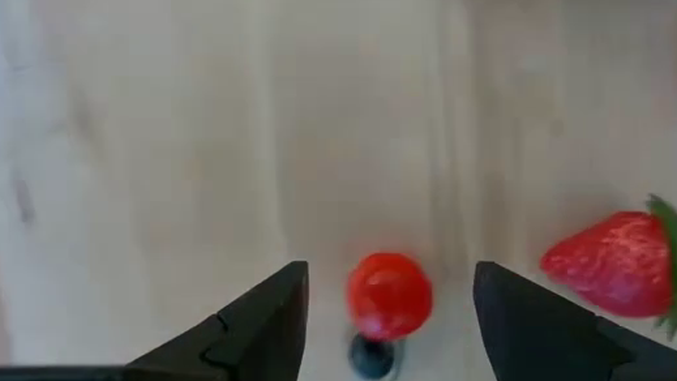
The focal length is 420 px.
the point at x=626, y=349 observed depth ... 6.0 centimeters
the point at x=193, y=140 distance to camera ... 12.7 centimeters
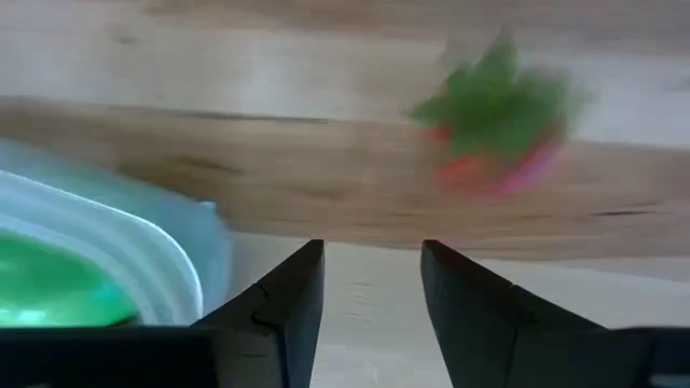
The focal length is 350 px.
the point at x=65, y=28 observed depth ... 12.3 centimeters
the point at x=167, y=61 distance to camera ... 12.1 centimeters
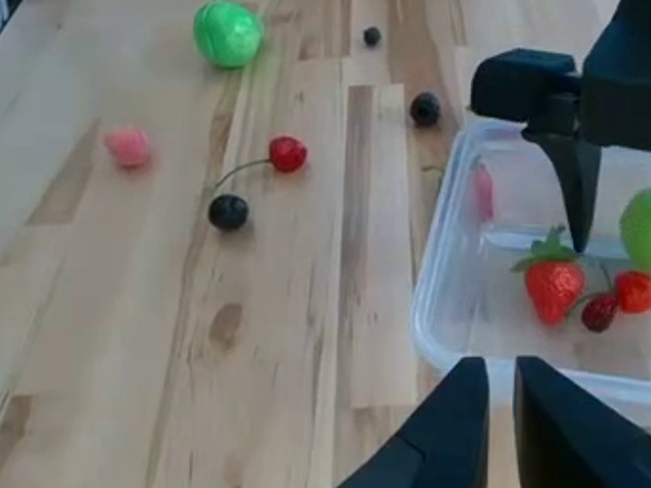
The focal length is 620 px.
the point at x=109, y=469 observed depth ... 32.4 centimeters
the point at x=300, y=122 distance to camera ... 47.4 centimeters
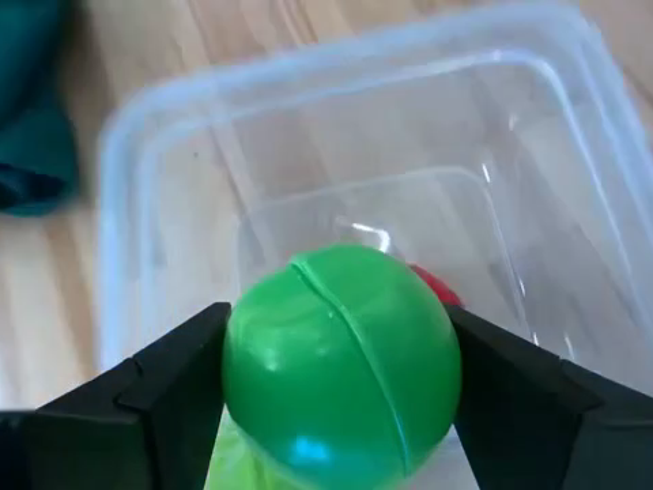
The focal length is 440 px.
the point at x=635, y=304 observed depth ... 18.6 centimeters
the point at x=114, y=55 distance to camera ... 26.4 centimeters
